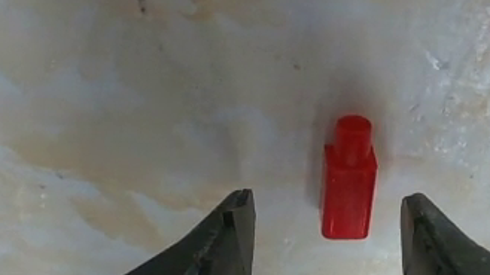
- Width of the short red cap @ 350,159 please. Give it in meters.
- 0.013 m
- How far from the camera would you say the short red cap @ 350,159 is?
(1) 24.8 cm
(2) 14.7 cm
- 2
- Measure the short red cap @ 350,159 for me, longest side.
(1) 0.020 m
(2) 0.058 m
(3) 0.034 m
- 3
